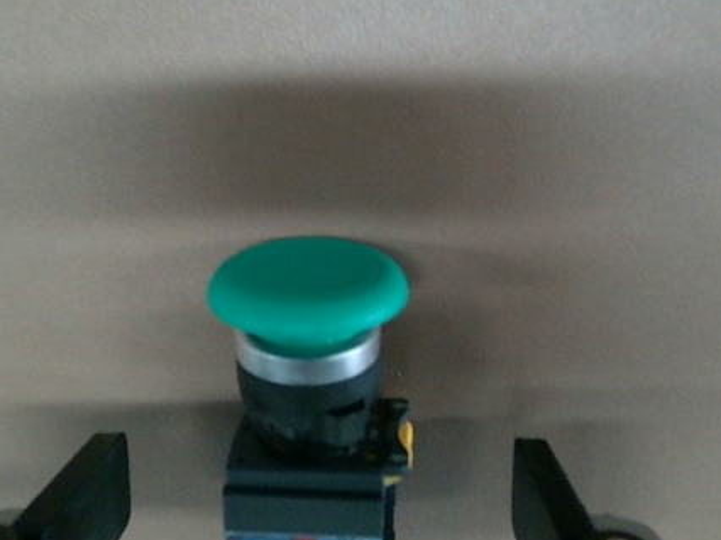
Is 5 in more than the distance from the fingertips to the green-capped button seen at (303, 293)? yes
